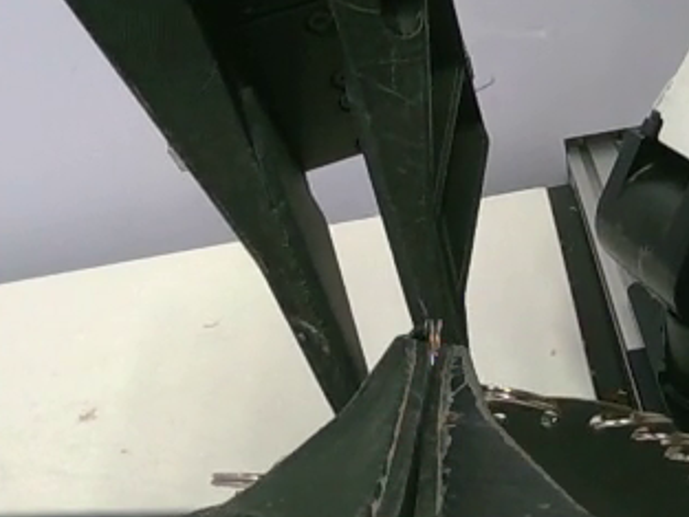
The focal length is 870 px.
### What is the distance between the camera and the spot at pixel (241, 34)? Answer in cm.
about 17.1 centimeters

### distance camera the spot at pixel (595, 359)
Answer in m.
about 0.493 meters

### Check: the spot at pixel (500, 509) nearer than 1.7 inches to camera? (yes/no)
no

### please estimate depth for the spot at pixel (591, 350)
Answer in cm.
about 49.9 centimeters

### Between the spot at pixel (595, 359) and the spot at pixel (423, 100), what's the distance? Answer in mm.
about 368 millimeters

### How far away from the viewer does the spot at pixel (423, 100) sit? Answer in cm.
about 16.2 centimeters

